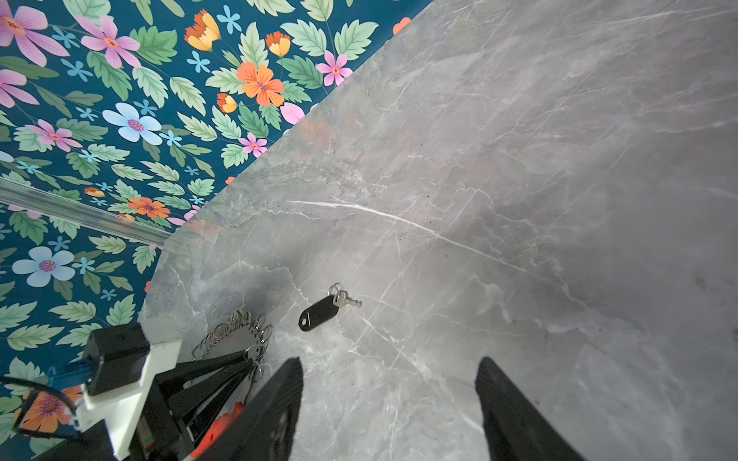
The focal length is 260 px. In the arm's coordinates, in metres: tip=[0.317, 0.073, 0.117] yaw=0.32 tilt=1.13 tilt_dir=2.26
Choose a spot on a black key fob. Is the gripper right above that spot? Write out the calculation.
Black key fob: pixel (324, 309)
Where the gripper would land: (482, 377)
Gap right in the image ~ -0.148 m
Gap up in the image ~ 0.059 m
Image right, in the arm's axes = (cos(yaw), sin(yaw)) = (cos(0.32), sin(0.32)) = (0.949, 0.315)
Image up, in the arm's axes = (-sin(yaw), cos(yaw)) = (-0.315, 0.949)
Move = gap right * image right + gap up * image up = -0.148 * (0.949, 0.315) + 0.059 * (-0.315, 0.949) = (-0.159, 0.009) m
Goal = tip + move = (0.317, 0.073) + (-0.159, 0.009) = (0.158, 0.082) m
Distance to move = sqrt((-0.159)**2 + 0.009**2) = 0.159 m
Lined up (within 0.02 m)? 0.159 >= 0.02, so no
